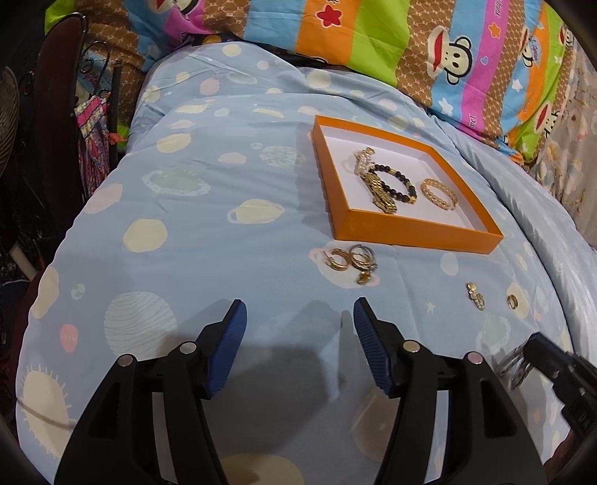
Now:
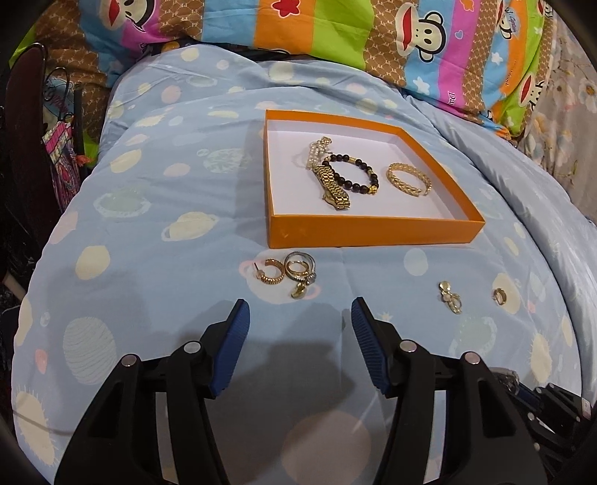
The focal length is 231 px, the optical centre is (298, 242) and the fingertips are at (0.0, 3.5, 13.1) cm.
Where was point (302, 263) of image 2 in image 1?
[363, 255]
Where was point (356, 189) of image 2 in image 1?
[399, 198]
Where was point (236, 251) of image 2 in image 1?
[304, 239]
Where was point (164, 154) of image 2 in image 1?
[216, 142]
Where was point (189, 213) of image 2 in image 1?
[254, 200]
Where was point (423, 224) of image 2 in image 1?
[456, 232]
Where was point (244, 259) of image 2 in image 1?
[313, 247]
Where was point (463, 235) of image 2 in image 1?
[485, 246]
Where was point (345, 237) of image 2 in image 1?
[397, 237]
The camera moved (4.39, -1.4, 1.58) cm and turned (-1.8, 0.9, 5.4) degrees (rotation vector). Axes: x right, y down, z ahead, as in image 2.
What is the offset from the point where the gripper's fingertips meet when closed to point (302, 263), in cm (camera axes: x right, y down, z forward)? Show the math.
In image 1: (363, 255)
Lens distortion: small
With the camera's turn undone = (363, 255) rotated by (1.8, -0.9, -5.4) degrees = (360, 242)
Shift in x = 360 − 302 = 58 px
Pixels from centre = 360 − 298 = 62 px
Depth = (focal length × move right − pixels from centre × move ahead) ÷ shift = (231 × 4.39 − 62 × 1.58) ÷ 58 = (1014.09 − 97.96) ÷ 58 = 916.13 ÷ 58 = 15.8 cm
Right of the camera = (x − centre x) × depth ÷ focal length = (302 − 298) × 15.8 ÷ 231 = 0.3 cm
Down from the camera = (y − centre y) × depth ÷ focal length = (263 − 242) × 15.8 ÷ 231 = 1.4 cm
From the fingertips = (right, down, depth) − fingertips = (0.3, 1.4, 15.8) − (0.0, 3.5, 13.1) = (0.3, -2.1, 2.7) cm
Would closing now pinch that exact spot? no
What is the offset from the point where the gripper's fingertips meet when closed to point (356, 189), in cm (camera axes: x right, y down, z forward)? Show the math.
In image 1: (399, 198)
Lens distortion: too large to triangulate
Depth by eye ≈ 21.3 cm
Right of the camera ≈ 5.6 cm
Down from the camera ≈ -5.1 cm
From the fingertips = (right, down, depth) − fingertips = (5.6, -5.1, 21.3) − (0.0, 3.5, 13.1) = (5.6, -8.6, 8.2) cm
Would closing now pinch that exact spot? no
